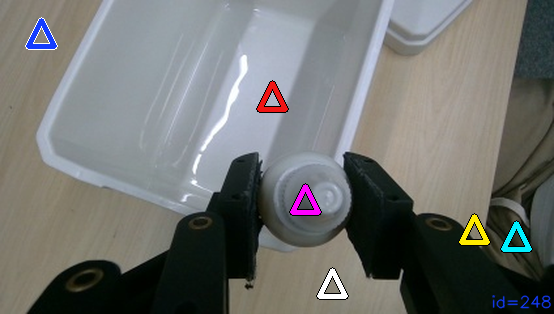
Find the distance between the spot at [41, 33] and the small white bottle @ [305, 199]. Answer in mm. 426
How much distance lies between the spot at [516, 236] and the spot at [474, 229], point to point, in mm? 147
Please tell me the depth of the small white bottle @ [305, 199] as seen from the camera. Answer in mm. 77
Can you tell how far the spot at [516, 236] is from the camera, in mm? 361
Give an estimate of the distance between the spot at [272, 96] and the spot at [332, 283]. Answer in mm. 197
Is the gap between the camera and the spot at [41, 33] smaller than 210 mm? no
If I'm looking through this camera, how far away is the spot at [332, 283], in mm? 269
